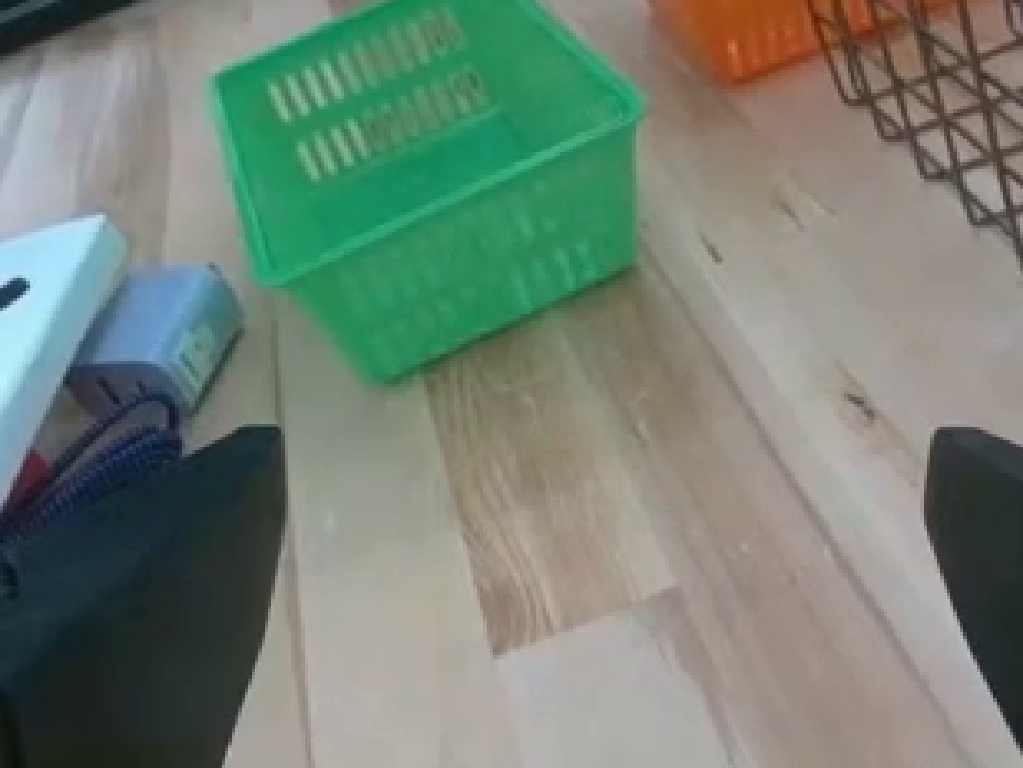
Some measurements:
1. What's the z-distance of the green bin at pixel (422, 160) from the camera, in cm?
Approximately 41.2 centimeters
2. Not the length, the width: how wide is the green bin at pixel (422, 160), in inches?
Approximately 4.4 inches
